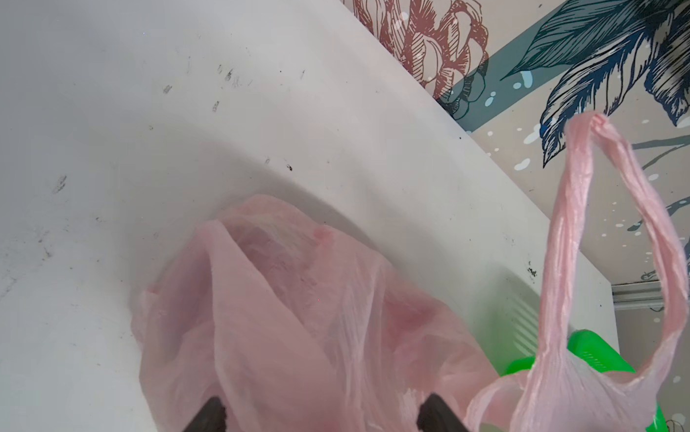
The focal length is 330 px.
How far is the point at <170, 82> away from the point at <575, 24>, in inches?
19 inches.

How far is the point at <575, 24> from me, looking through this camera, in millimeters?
436 millimeters.

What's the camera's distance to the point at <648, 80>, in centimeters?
47 centimeters.

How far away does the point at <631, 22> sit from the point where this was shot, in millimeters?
422 millimeters.

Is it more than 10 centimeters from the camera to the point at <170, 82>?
Yes.

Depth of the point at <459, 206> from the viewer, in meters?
0.49 meters.

